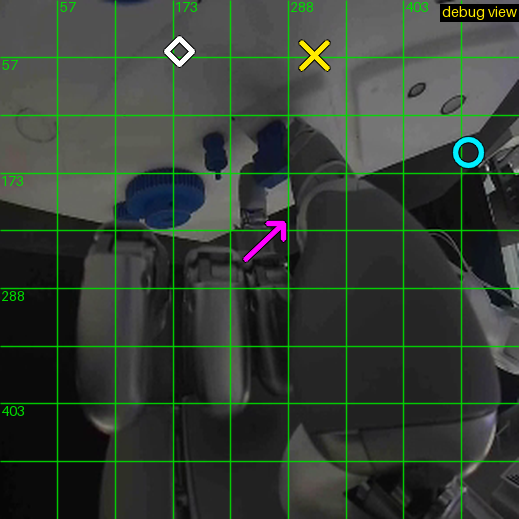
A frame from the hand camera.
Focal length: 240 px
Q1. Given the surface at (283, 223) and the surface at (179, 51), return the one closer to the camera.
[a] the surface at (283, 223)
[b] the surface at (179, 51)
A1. b

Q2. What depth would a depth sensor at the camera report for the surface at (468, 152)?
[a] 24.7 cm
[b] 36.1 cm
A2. a

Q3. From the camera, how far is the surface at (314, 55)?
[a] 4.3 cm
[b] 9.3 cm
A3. b

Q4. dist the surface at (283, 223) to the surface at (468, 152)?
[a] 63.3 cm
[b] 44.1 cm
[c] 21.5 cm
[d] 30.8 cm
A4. d

